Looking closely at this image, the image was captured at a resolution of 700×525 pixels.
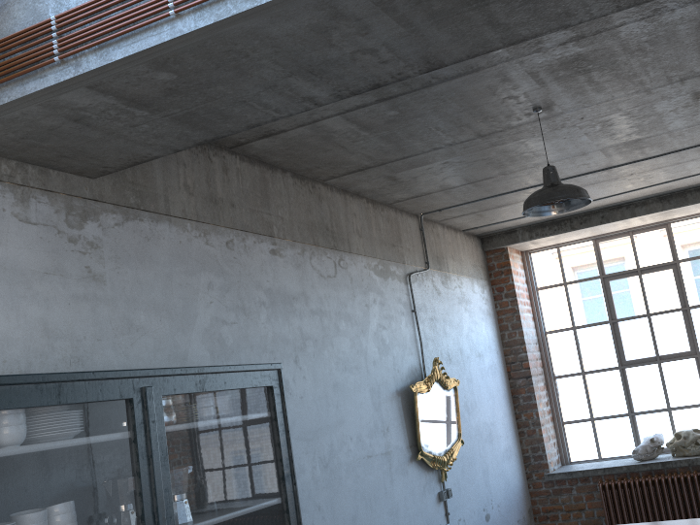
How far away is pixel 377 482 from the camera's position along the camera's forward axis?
7.11 meters

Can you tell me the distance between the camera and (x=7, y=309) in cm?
406

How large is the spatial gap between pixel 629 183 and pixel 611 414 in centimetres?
338

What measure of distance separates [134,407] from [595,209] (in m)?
7.89

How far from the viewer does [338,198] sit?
24.8 ft

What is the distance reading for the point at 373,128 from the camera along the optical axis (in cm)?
613

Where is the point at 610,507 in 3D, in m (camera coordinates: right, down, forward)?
(3.04, 2.85, 10.13)

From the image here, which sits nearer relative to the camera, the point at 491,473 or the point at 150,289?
the point at 150,289

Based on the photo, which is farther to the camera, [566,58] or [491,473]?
[491,473]

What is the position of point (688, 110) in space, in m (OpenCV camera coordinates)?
(2.73, -1.23, 6.85)

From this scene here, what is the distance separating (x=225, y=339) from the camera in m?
5.60

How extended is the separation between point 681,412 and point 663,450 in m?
0.53

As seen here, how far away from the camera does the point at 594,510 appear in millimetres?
10417

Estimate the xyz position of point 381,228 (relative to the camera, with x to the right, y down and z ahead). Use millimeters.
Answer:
(300, -329, 8293)

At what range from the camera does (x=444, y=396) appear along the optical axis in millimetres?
8605

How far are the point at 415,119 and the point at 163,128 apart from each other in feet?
7.85

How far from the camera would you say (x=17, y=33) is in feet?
11.6

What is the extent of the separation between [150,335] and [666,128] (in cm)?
478

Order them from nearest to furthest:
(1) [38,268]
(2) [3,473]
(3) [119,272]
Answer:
1. (2) [3,473]
2. (1) [38,268]
3. (3) [119,272]

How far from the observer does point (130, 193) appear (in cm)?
503

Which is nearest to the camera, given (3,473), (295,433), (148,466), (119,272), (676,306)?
(3,473)

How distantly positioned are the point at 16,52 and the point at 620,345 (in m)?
9.27

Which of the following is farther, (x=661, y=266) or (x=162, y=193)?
(x=661, y=266)
